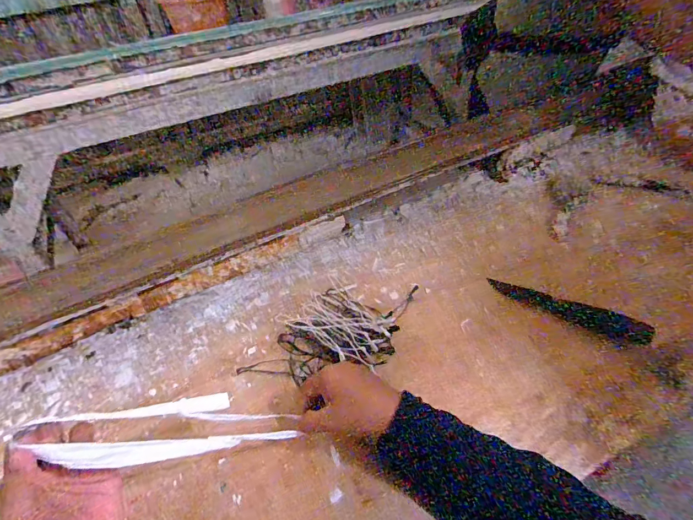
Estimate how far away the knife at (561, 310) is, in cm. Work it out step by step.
Opposite edges: (487, 280), (652, 340)
Physical size across the view ≈ 22.3 cm
Apparent size = √((652 - 487)² + (340 - 280)²) = 176 px
Focal length ≈ 380 px
Distance = focal length · physical size / apparent size = 380 · 22.3 / 176 = 48.1 cm
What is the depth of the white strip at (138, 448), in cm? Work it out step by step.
Opposite edges: (27, 450), (287, 415)
Physical size across the view ≈ 23.0 cm
Apparent size = √((287 - 27)² + (450 - 415)²) = 262 px
Distance = focal length · physical size / apparent size = 380 · 23.0 / 262 = 33.4 cm
